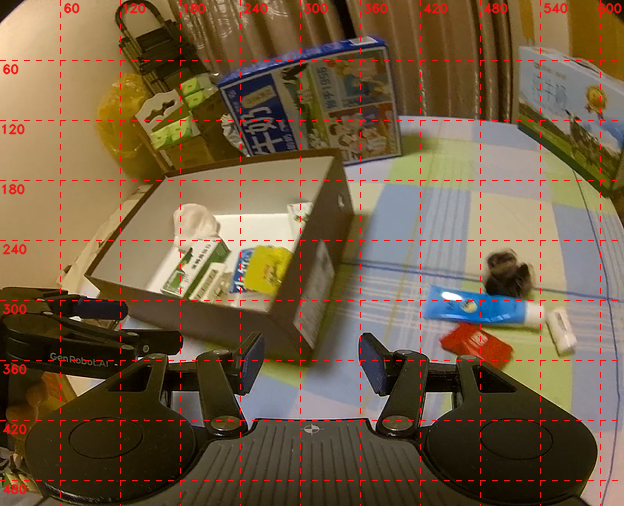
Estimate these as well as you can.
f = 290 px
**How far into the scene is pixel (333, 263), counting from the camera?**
0.360 m

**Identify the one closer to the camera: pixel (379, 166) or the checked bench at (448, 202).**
the checked bench at (448, 202)

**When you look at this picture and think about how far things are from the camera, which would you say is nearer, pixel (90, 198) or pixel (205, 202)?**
pixel (205, 202)

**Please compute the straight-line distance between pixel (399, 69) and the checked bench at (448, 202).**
1.262 m

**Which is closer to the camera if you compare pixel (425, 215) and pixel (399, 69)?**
pixel (425, 215)

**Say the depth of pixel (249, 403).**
0.293 m

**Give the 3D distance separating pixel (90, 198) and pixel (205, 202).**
1.350 m

